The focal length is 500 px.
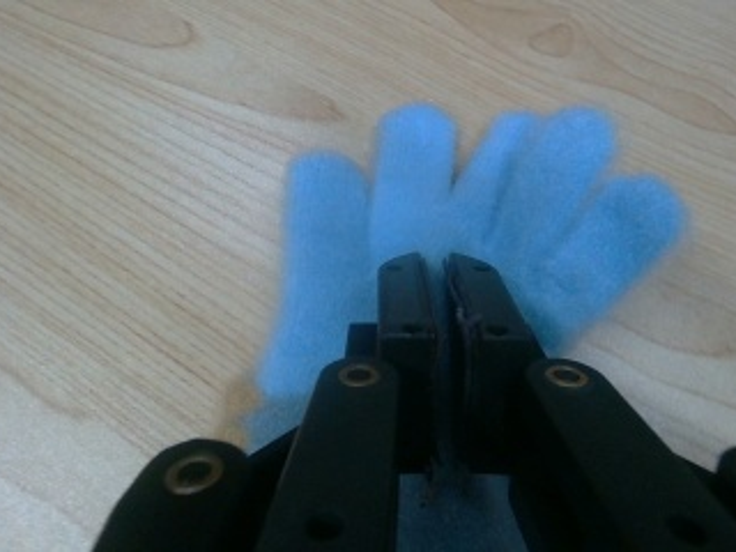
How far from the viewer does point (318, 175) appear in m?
0.124

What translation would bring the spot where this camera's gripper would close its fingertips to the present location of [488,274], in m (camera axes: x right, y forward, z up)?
(0.010, -0.019, 0.007)

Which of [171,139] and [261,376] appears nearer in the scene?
[261,376]

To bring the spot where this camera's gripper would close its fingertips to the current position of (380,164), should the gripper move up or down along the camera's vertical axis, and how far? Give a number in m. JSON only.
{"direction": "up", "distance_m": 0.031}

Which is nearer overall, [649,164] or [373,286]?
[373,286]

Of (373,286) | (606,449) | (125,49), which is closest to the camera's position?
(606,449)

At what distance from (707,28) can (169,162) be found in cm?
16.3

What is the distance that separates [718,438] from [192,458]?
0.109 meters

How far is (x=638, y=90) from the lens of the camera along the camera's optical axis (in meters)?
0.140

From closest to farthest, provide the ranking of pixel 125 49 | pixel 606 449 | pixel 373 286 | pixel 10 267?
pixel 606 449 < pixel 373 286 < pixel 10 267 < pixel 125 49

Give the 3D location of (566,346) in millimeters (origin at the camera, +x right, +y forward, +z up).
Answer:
(40, 98, -14)

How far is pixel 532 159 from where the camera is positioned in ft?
0.369

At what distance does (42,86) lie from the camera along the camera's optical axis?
0.453 ft

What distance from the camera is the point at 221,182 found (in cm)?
12.8

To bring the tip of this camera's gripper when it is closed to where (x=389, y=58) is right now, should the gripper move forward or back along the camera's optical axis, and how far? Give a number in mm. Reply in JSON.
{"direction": "forward", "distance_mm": 31}

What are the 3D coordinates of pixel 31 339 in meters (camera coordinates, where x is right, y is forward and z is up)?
(-0.075, 0.113, -0.014)

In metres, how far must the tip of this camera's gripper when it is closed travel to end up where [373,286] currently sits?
0.020

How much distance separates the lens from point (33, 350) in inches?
4.42

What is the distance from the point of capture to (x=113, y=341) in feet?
0.371

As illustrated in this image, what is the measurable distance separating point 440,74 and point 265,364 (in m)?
0.093

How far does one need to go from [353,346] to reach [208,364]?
0.042 m

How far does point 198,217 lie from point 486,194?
6.9 cm

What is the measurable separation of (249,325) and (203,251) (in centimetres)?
2.2

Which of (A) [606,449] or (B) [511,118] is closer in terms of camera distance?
(A) [606,449]

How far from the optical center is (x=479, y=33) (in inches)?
5.77

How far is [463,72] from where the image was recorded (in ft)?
0.464

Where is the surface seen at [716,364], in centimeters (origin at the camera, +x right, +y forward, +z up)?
(8.0, 11.2, -2.0)
